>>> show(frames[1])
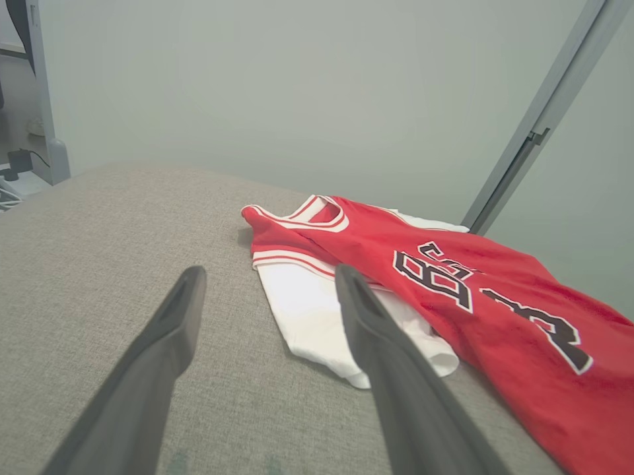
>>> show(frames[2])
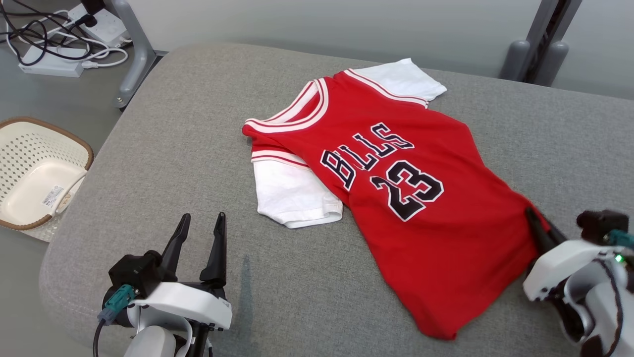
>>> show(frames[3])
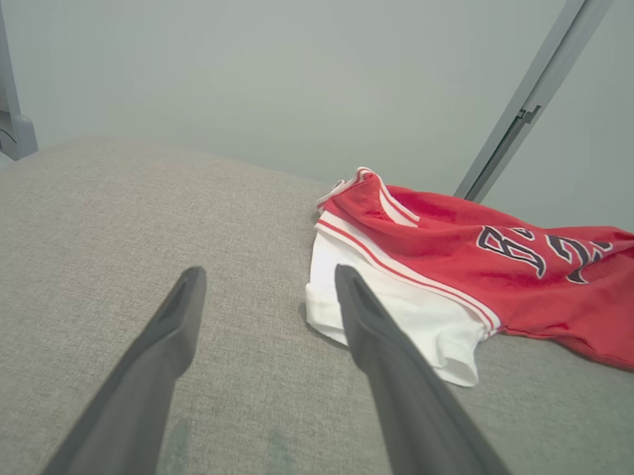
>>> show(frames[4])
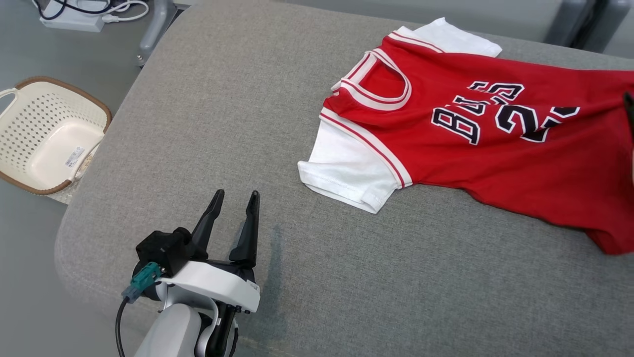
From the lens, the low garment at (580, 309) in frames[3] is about 28 cm away.
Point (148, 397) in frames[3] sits 6 cm from the camera.
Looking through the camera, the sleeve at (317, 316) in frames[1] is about 24 cm away.
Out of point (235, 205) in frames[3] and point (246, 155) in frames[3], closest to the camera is point (235, 205) in frames[3].
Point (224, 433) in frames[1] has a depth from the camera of 17 cm.
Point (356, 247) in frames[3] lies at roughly 27 cm from the camera.
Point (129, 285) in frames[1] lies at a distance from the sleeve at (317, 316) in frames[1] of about 14 cm.
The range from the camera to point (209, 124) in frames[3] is 64 cm.
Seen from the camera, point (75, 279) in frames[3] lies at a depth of 19 cm.
